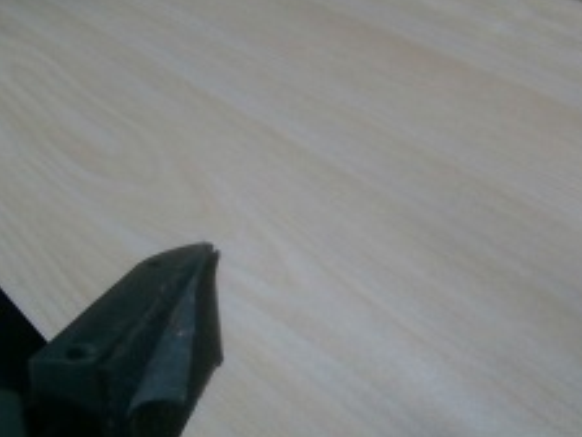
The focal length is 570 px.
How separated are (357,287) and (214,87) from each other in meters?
0.129

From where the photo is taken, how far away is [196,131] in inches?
9.63

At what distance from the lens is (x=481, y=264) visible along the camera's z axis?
0.570ft

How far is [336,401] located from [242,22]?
208 millimetres

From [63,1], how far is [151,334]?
316 mm

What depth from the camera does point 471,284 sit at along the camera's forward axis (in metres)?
0.170

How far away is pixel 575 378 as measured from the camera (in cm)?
14.4

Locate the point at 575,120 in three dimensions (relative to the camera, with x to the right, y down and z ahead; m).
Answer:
(0.110, -0.038, 0.206)

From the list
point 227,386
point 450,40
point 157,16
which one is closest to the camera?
point 227,386

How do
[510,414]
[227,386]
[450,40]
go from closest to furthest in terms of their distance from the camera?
1. [510,414]
2. [227,386]
3. [450,40]

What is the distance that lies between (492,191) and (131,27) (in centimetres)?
21.1

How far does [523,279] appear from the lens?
167mm

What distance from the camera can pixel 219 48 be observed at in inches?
11.11

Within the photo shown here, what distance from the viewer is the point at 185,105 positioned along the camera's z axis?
257mm

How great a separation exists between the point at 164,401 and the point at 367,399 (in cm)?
8.6

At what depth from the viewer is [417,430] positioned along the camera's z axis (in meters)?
0.145

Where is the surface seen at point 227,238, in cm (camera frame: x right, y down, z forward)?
(-2.1, 0.7, 20.3)

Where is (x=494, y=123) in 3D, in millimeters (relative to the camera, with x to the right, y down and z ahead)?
(80, -37, 213)

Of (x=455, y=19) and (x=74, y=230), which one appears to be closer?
(x=74, y=230)

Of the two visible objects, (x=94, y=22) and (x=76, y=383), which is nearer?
(x=76, y=383)

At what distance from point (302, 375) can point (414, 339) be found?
0.112ft

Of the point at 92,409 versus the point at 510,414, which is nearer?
the point at 92,409

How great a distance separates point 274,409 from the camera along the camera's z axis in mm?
158
